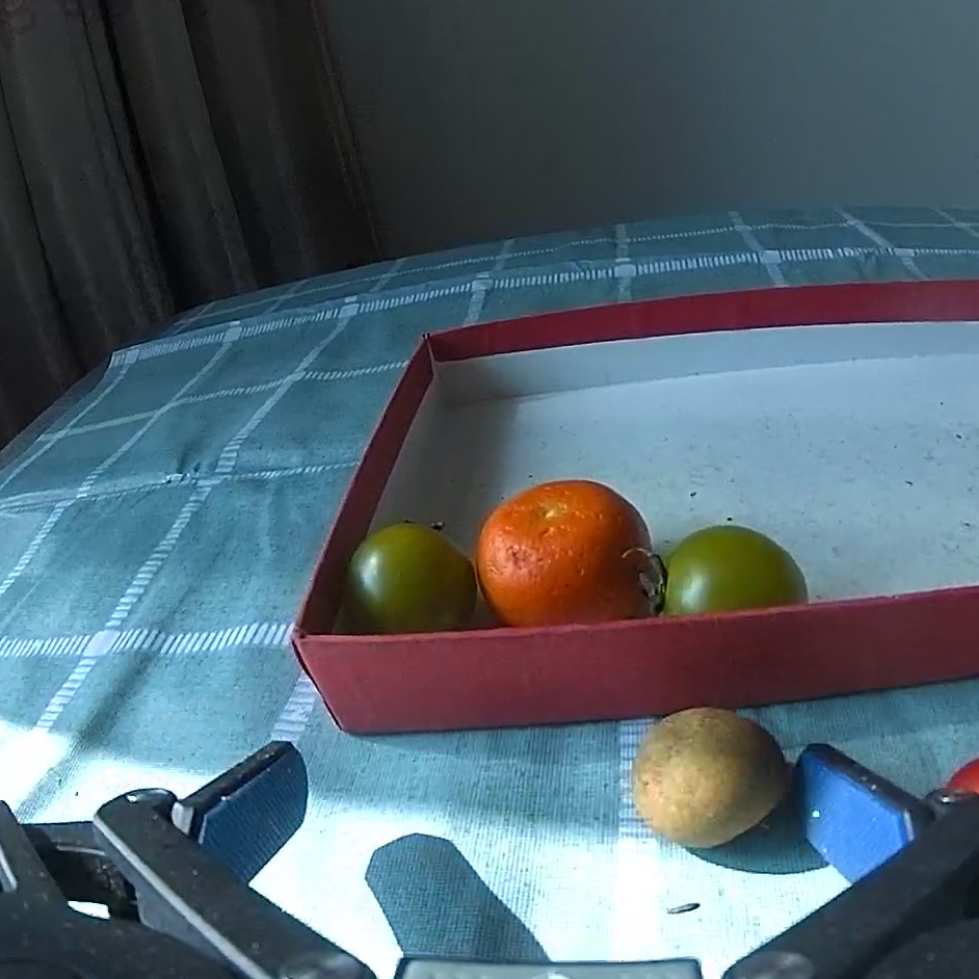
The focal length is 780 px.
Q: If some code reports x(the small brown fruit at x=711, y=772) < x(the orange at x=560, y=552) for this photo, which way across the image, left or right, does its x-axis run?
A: left
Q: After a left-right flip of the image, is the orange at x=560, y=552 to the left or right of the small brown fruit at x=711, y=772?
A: right
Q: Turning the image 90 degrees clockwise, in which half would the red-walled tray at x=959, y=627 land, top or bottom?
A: bottom
